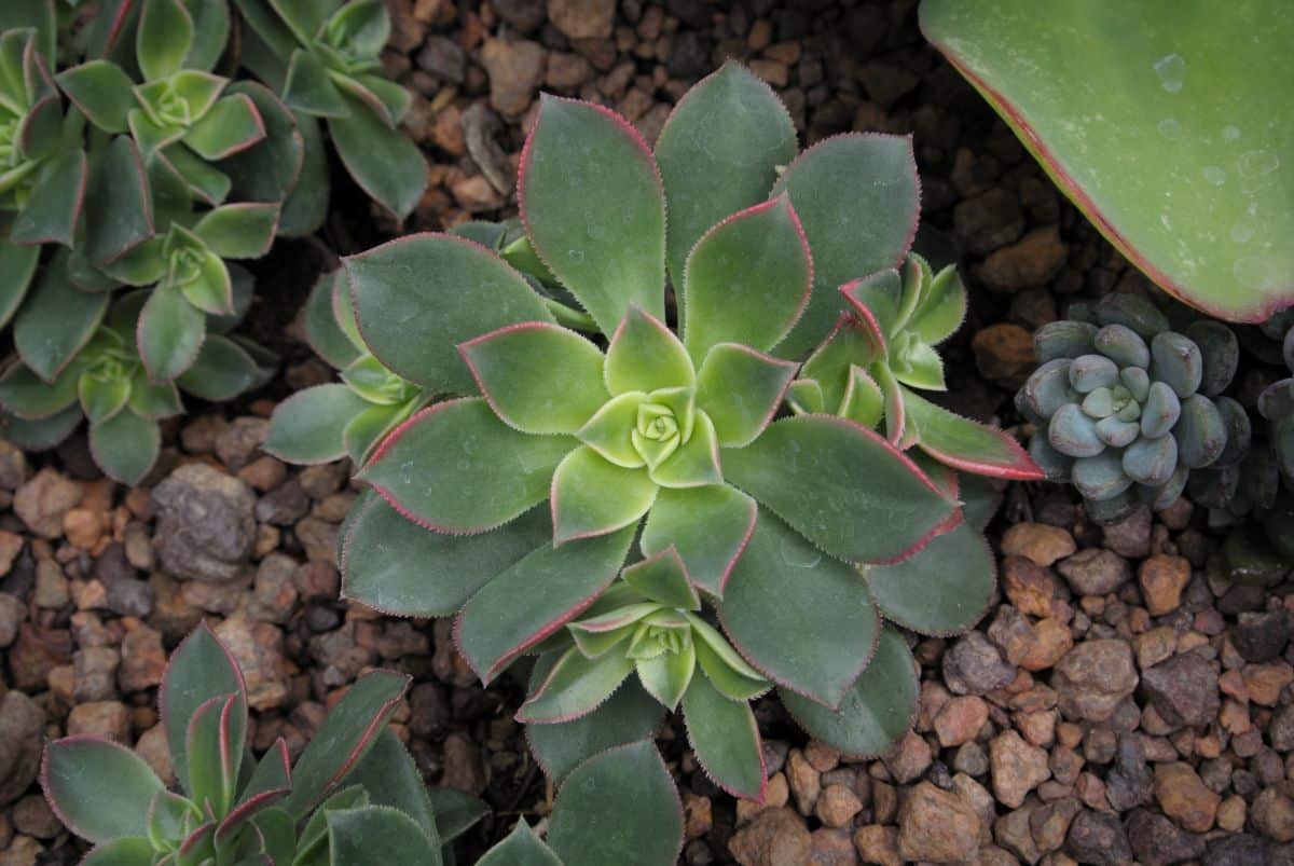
gripper aperture needed for the rosette of gray leaves @ [1130, 404]?
1: 2.7 in
2: 1.8 in
2
open gripper how much for the small rock @ [1016, 768]?
1: 0.5 in
2: 3.2 in
3: 1.7 in
4: 0.9 in
1
what's the real distance the rosette of gray leaves @ [1130, 404] to the small rock @ [1016, 768]
1: 1.9 in
2: 3.3 in
3: 9.4 in
4: 5.6 in
2
Judging by the image, how wide do you think the thick fleshy leaf @ [593, 201] is?
1: 1.1 in
2: 1.8 in
1
